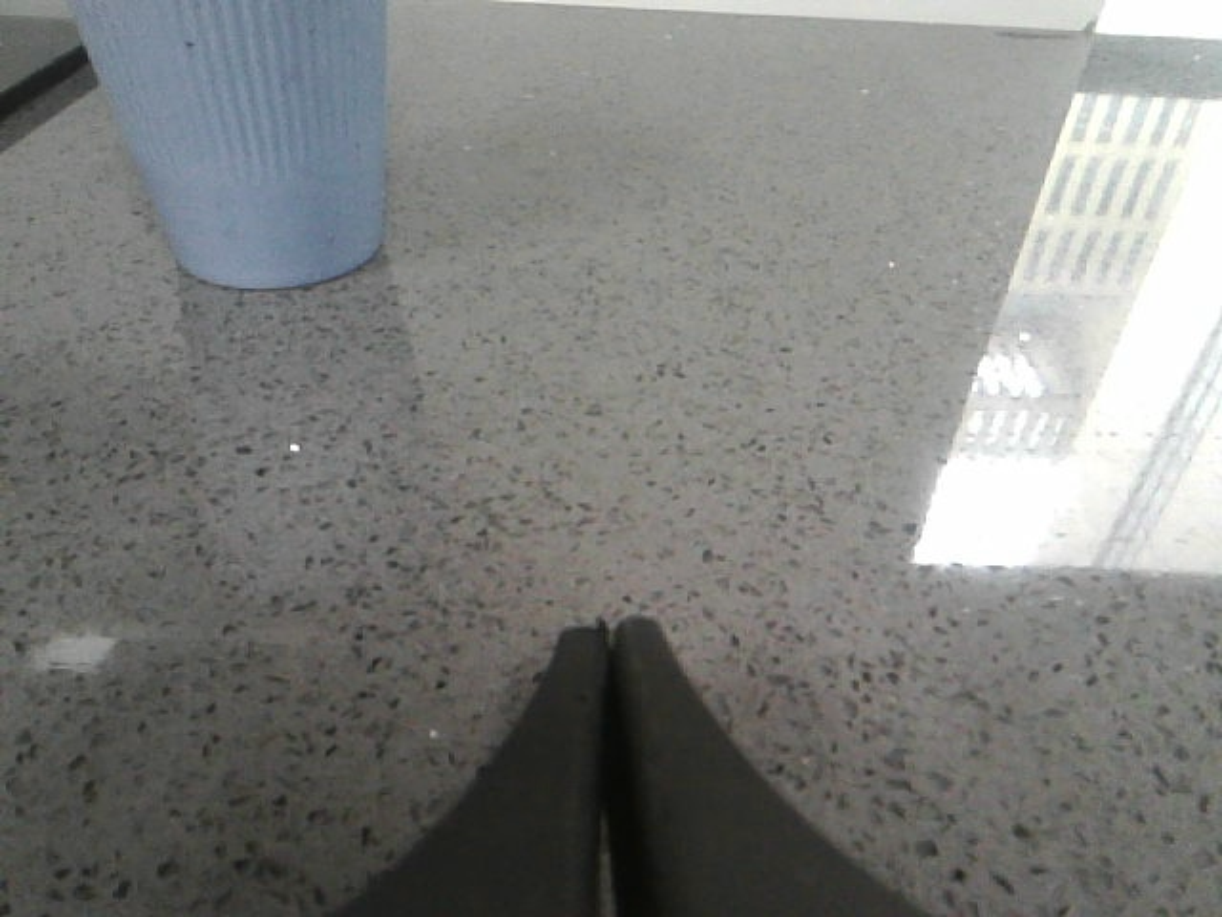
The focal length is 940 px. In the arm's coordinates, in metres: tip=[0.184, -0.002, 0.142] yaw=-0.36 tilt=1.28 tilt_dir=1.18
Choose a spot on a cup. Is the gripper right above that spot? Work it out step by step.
Cup: at (249, 104)
Spot straight below the gripper: (606, 858)
Error right in the picture ~ -0.088 m
Error up in the picture ~ 0.151 m
Picture right, in the arm's axes = (cos(yaw), sin(yaw)) = (cos(-0.36), sin(-0.36)) = (0.936, -0.352)
Picture up, in the arm's axes = (-sin(yaw), cos(yaw)) = (0.352, 0.936)
Move = error right * picture right + error up * picture up = -0.088 * (0.936, -0.352) + 0.151 * (0.352, 0.936) = (-0.029, 0.172) m
New position = tip + move = (0.184, -0.002) + (-0.029, 0.172) = (0.155, 0.170) m
Length of the move = sqrt((-0.029)**2 + 0.172**2) = 0.174 m
Lined up (within 0.02 m)? 0.174 >= 0.02, so no
